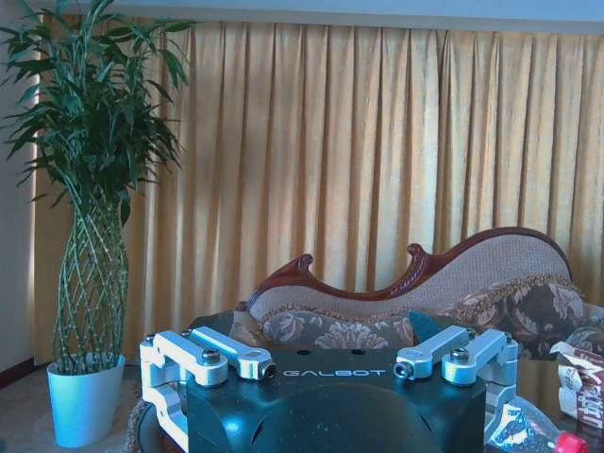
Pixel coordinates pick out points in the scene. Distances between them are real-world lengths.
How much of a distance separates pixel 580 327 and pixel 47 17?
3378mm

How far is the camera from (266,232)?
249.0 cm

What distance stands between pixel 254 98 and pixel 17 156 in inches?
59.02

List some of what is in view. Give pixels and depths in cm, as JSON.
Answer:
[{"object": "sofa", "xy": [415, 302], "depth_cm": 184.8}, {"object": "plant", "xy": [90, 189], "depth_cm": 172.5}]

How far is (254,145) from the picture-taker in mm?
2442

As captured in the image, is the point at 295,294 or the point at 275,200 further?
the point at 275,200

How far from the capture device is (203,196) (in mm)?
2452

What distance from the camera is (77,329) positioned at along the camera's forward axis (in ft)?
5.626

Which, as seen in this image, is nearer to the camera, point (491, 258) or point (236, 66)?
point (491, 258)

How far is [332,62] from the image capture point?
2419 mm

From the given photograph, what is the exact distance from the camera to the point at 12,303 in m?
2.291

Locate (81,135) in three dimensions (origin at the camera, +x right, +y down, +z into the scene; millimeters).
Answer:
(-987, -428, 1640)

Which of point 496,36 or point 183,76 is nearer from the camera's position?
point 183,76

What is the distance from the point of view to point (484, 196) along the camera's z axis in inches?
96.50

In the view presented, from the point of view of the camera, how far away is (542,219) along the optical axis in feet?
7.993

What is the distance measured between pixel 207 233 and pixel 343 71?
1388mm

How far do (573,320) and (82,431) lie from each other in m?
2.224

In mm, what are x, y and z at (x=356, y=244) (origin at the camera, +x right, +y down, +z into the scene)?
(344, 87, 2445)
